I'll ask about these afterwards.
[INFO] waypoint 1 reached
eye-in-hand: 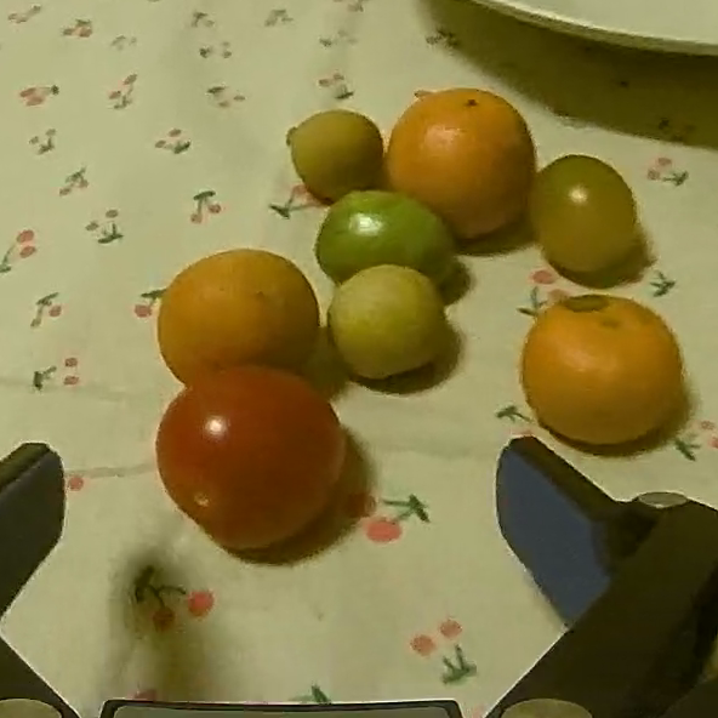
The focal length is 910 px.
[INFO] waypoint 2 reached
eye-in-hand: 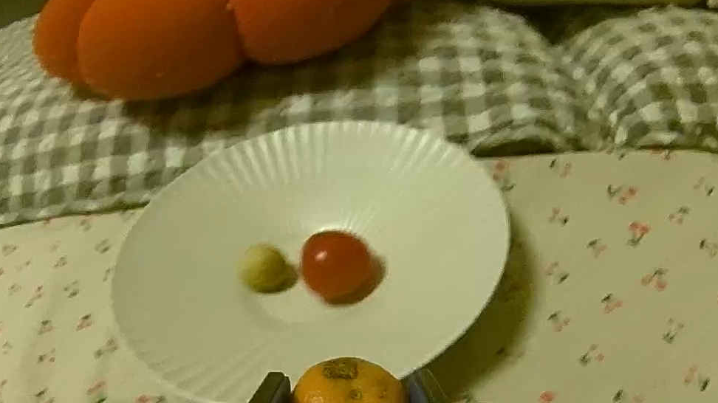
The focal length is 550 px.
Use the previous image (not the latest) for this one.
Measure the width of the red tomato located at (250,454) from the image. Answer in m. 0.039 m.
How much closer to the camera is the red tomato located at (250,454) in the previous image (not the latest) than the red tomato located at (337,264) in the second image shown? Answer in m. 0.114 m.
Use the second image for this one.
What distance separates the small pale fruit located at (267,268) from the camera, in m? 0.306 m.
